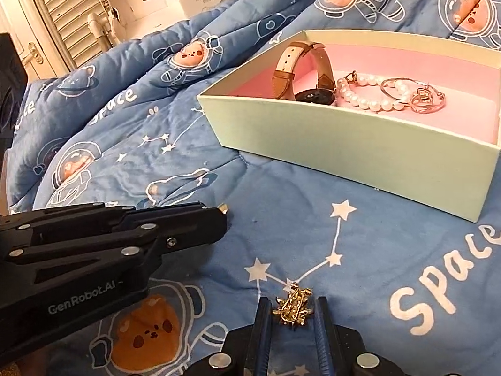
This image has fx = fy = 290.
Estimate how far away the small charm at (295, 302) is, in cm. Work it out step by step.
Real size ≈ 1.8 cm
Edge pixels: (285, 325), (302, 288)
Size in pixels = √((302 - 285)² + (325 - 288)²) = 41 px
Distance from the camera = focal length × real size / size in pixels = 290 × 1.8 / 41 = 12.7 cm
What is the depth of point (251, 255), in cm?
15.0
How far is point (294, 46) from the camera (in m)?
0.186
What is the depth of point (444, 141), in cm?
10.7
